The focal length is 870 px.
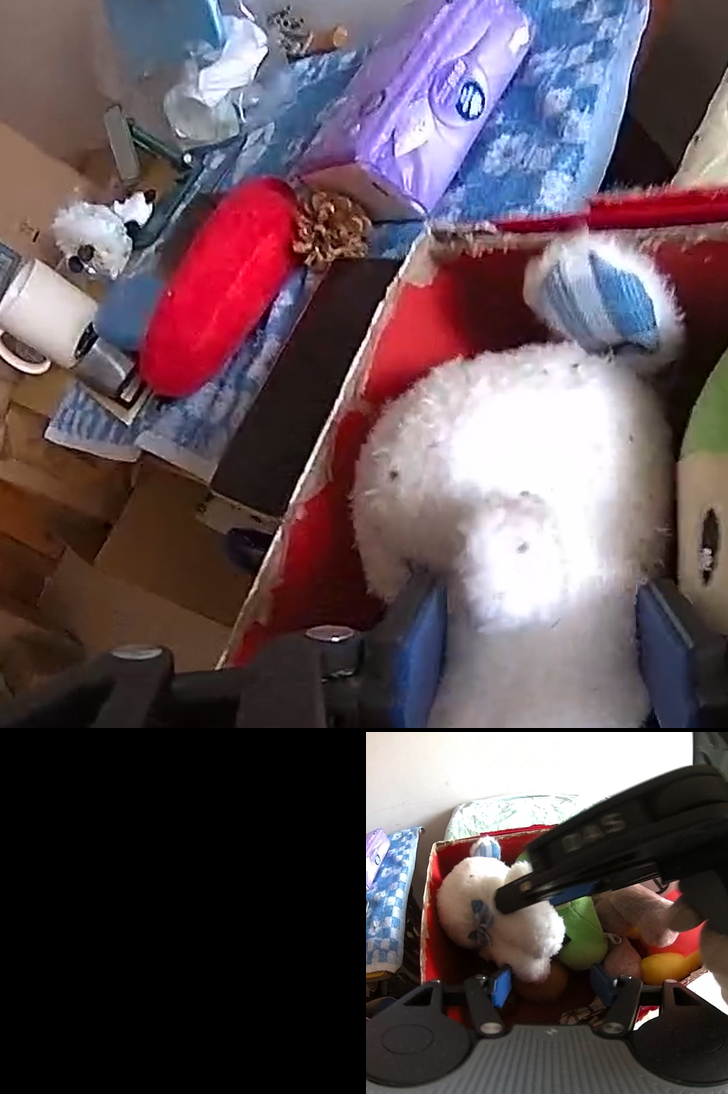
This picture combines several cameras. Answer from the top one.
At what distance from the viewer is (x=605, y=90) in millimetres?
483

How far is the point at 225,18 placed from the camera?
0.850 metres

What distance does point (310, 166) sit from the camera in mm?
563

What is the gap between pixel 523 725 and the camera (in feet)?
0.436

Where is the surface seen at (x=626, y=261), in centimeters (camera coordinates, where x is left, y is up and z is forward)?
(-5.4, 2.2, 17.8)

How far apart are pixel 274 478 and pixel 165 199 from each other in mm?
559

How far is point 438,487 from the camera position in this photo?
151 mm

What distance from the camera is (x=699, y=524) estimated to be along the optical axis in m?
0.140

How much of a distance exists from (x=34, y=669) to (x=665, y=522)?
7.026ft

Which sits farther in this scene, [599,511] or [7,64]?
[7,64]

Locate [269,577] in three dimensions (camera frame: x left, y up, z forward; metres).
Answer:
(0.024, -0.050, 0.207)

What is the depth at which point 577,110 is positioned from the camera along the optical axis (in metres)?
0.485

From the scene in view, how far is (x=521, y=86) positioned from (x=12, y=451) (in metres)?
0.912

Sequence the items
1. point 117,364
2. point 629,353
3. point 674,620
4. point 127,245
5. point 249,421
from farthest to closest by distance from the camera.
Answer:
point 127,245, point 117,364, point 249,421, point 629,353, point 674,620

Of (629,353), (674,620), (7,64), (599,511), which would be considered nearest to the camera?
(674,620)

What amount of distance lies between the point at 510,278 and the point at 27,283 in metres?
0.762

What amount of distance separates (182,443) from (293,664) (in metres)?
0.525

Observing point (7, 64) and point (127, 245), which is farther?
point (7, 64)

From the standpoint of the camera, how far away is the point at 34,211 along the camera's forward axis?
1.141 m

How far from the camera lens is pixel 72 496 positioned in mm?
1242

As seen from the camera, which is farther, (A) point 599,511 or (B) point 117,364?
(B) point 117,364

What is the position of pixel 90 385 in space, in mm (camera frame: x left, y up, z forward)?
(255, -18, 789)

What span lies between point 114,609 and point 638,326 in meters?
2.136
